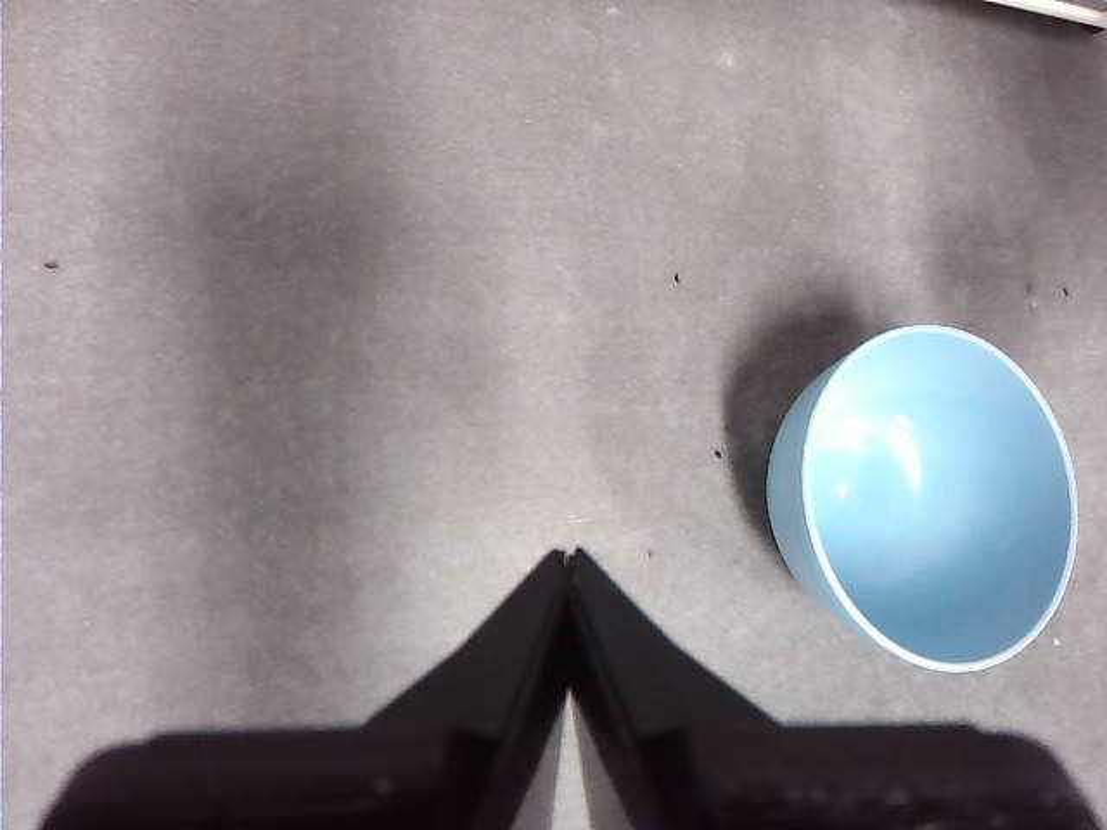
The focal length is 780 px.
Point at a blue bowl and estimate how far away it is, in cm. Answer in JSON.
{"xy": [924, 485], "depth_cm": 32.8}
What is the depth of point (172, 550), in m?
0.24
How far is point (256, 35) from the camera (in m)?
0.27
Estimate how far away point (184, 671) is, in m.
0.24
